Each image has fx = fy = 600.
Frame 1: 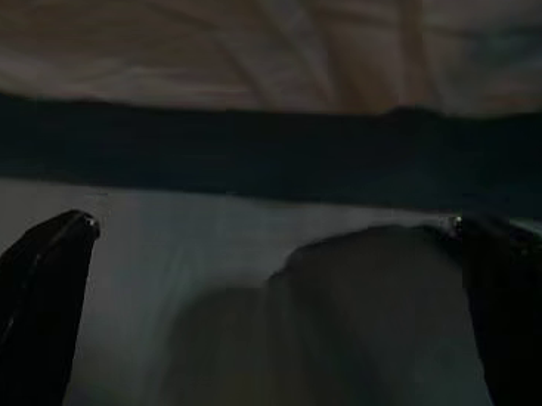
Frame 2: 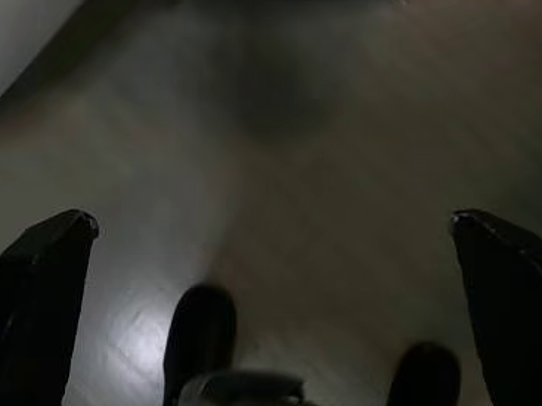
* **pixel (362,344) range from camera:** 63.3 centimetres
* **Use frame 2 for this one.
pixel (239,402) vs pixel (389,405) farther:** pixel (389,405)
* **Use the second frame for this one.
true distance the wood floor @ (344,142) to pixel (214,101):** 14.3 centimetres
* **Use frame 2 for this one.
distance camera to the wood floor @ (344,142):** 63.7 centimetres
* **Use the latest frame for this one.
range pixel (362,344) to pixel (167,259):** 21.8 centimetres
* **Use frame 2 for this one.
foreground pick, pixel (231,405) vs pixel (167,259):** pixel (231,405)
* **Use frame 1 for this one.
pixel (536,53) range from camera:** 26.1 centimetres
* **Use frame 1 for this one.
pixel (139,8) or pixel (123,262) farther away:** pixel (123,262)
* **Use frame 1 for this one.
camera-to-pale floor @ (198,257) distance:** 49.9 centimetres
